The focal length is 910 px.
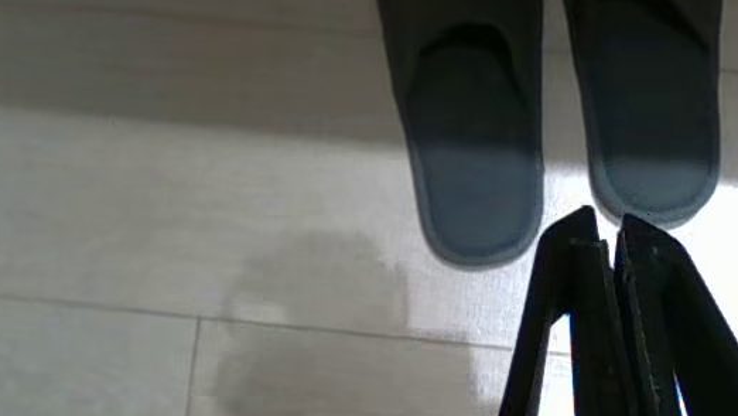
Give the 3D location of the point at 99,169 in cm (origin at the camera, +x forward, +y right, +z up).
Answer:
(64.1, -17.1, 2.4)

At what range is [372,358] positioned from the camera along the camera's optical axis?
0.590 m

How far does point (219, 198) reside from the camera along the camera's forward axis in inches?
24.55

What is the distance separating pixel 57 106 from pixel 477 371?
327 mm

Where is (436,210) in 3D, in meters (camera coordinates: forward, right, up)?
(0.586, 0.044, -0.002)

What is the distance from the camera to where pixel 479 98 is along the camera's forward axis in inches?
22.93

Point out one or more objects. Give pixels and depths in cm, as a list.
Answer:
- slippers (498, 33): 56.6 cm

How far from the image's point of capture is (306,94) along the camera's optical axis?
0.624 meters

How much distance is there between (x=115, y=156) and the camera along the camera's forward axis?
2.101 ft

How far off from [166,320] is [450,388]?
18.9 cm

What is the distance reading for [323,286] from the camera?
1.977 ft

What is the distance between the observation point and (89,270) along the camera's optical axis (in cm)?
63.1

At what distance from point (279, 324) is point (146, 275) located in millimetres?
93

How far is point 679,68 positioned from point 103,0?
38.2 cm

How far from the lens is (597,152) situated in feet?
1.873
